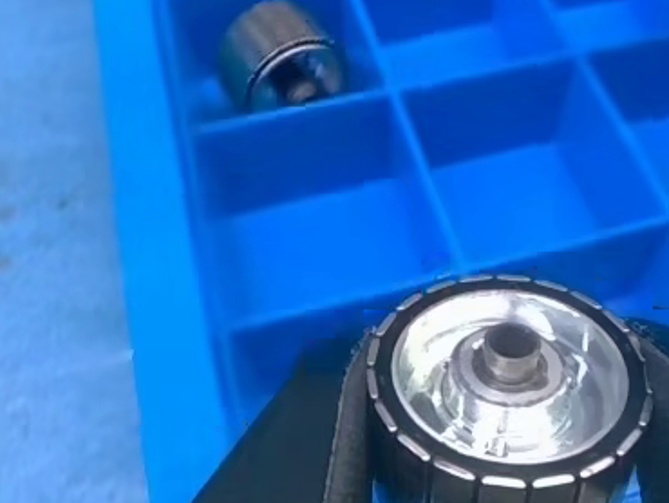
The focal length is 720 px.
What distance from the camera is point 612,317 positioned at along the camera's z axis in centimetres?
9.4

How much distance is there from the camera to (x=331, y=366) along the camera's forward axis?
0.087 m

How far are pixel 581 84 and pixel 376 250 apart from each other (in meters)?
0.070

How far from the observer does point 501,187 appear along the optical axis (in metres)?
0.197

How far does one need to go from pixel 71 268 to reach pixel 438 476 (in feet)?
0.502

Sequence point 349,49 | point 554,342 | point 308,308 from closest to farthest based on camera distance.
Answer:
point 554,342 → point 308,308 → point 349,49

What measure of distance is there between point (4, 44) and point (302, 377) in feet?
0.748

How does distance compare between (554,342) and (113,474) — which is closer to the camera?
(554,342)

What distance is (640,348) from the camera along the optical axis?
0.089 meters

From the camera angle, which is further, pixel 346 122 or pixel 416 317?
pixel 346 122

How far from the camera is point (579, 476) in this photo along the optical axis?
0.077 metres

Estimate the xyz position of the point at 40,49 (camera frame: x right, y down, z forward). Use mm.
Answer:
(-100, -69, 260)

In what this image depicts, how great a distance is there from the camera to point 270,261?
7.57 inches

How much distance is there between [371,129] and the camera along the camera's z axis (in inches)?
7.43

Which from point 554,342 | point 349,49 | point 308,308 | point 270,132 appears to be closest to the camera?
point 554,342

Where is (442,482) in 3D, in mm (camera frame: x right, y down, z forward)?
(12, 27, 80)

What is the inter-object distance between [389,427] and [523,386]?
1.8 cm

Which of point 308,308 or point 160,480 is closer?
point 160,480

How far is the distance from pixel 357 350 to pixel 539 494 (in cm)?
2.9

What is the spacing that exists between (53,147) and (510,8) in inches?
5.86

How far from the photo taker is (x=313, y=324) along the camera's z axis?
15.4cm

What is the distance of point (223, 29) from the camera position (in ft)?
0.721

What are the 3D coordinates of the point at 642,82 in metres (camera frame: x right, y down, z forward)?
(0.087, -0.048, 0.194)
